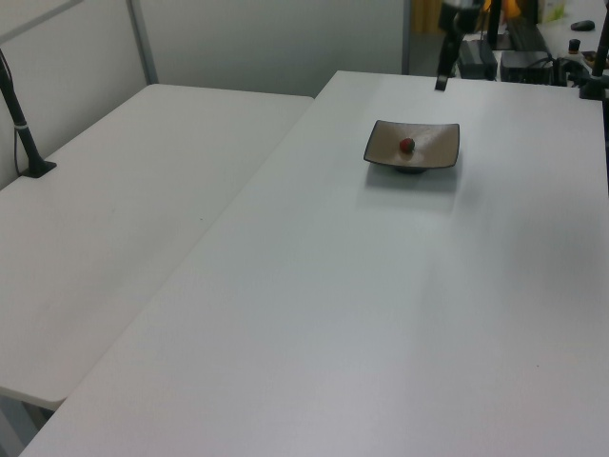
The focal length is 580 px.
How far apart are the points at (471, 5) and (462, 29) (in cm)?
5.1
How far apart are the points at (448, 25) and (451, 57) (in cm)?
6.3
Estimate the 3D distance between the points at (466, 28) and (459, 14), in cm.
3.0
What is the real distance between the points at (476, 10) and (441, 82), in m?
0.15
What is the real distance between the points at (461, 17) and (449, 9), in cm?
2.9
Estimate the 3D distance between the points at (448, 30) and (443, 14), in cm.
3.2
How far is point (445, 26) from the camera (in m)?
1.13
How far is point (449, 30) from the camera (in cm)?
113.3
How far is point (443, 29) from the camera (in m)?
1.14
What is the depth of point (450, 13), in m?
1.12
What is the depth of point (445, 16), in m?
1.13
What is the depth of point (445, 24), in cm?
113.2
